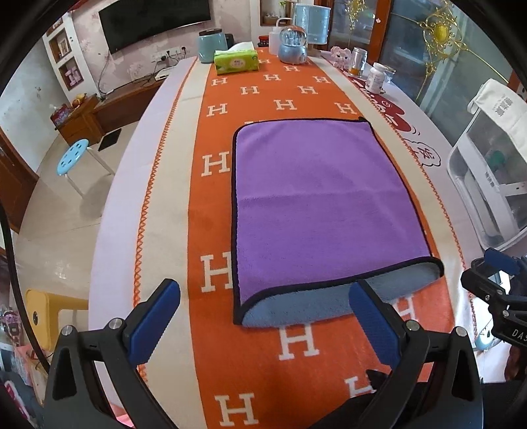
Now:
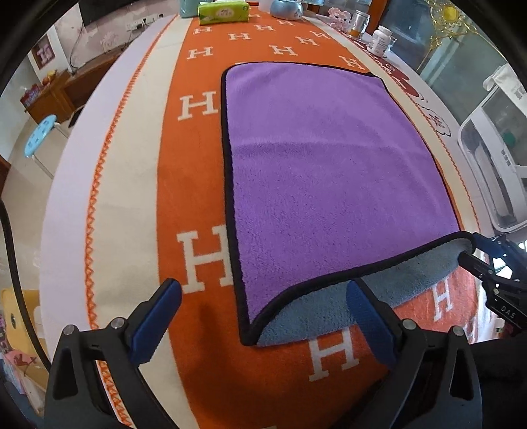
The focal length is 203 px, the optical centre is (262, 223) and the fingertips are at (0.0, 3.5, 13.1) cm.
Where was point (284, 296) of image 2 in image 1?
[259, 295]
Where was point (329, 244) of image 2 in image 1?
[295, 265]
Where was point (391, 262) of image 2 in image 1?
[345, 281]
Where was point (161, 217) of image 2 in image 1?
[190, 245]
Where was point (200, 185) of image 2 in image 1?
[216, 225]
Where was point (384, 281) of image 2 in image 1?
[336, 294]
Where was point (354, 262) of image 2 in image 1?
[311, 279]
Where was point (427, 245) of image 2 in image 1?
[384, 269]
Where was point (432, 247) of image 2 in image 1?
[390, 270]
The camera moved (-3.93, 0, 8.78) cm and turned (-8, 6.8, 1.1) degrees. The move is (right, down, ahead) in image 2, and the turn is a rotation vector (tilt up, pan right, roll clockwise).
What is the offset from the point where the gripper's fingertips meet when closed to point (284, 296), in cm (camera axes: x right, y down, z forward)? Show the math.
Match in image 1: (259, 295)
Lens distortion: small
With the camera's turn undone = (259, 295) rotated by (8, -6.8, -1.1) degrees = (236, 265)
Disparity in x = 236 - 284 = -48 px
Pixels from centre = 236 - 262 = -26 px
Depth = (focal length · move right - pixels from centre · move ahead) / disparity = (203 · (-3.93) - (-26) · 8.78) / (-48) = (-797.79 - (-228.28)) / (-48) = -569.51 / (-48) = 11.9 cm
Right of the camera ≈ 1.4 cm
Down from the camera ≈ 4.5 cm
From the fingertips = (right, down, depth) - fingertips = (1.4, 4.5, 11.9) - (0.0, 3.5, 13.1) = (1.4, 1.0, -1.2) cm
Between the fingers? yes
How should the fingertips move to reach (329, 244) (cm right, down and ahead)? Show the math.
Match in image 1: (295, 265)
Lens distortion: small
With the camera's turn undone = (295, 265) rotated by (8, -6.8, -1.1) degrees = (271, 235)
Disparity in x = 271 - 329 = -58 px
Pixels from centre = 271 - 262 = 9 px
Depth = (focal length · move right - pixels from centre · move ahead) / disparity = (203 · (-3.93) - 9 · 8.78) / (-58) = (-797.79 - 79.02) / (-58) = -876.81 / (-58) = 15.1 cm
Right of the camera ≈ 5.2 cm
Down from the camera ≈ 1.6 cm
From the fingertips = (right, down, depth) - fingertips = (5.2, 1.6, 15.1) - (0.0, 3.5, 13.1) = (5.2, -1.9, 2.0) cm
Between the fingers? no
